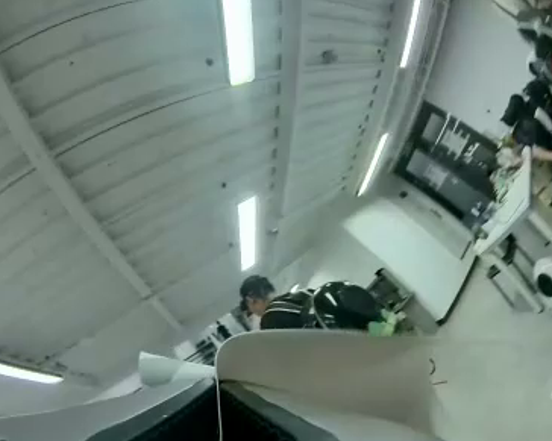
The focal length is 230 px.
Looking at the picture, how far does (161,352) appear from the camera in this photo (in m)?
3.231

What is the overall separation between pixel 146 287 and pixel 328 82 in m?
3.198

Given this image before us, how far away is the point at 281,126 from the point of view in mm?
2490

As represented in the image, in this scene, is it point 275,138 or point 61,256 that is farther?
point 275,138

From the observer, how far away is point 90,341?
217.1 cm

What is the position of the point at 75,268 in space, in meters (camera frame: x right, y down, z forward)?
(-1.855, 0.384, 1.583)

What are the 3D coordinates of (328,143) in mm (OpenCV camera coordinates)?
(782, -1137, 3473)

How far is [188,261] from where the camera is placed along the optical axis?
2806 millimetres

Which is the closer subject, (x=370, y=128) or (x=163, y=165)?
(x=163, y=165)

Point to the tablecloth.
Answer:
[338, 370]

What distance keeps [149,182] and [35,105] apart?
1051 mm

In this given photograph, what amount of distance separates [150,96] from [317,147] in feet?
7.880

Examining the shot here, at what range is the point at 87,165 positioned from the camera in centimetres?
129.9

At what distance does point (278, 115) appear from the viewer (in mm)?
2434

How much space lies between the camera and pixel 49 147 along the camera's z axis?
103.1 centimetres

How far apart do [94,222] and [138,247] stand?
73.5cm

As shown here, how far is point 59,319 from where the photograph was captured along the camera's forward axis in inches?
65.26

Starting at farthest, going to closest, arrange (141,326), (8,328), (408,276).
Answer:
(408,276) → (141,326) → (8,328)
